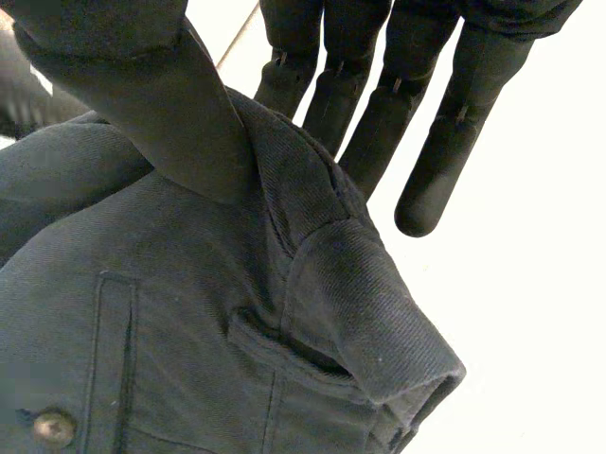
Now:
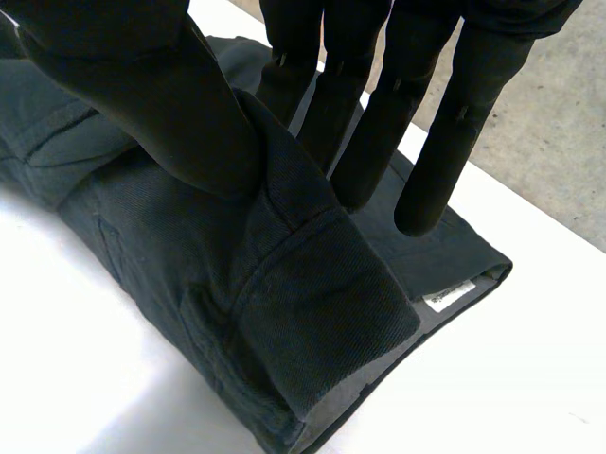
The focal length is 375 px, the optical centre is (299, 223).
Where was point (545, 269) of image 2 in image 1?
out of view
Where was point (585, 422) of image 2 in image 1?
out of view
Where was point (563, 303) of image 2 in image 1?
out of view
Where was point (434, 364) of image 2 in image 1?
out of view
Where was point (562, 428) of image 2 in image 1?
out of view
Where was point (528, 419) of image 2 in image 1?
out of view
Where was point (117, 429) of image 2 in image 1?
out of view
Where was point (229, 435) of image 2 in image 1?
out of view
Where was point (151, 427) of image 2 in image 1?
out of view
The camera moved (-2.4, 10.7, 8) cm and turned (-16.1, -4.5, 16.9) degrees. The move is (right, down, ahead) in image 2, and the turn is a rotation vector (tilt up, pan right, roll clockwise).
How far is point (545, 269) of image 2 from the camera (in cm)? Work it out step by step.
In image 1: out of view, so can't triangulate
Depth by eye ~ 42.0 cm
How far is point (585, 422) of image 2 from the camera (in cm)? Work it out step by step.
In image 1: out of view, so can't triangulate
Depth by eye ~ 28.0 cm
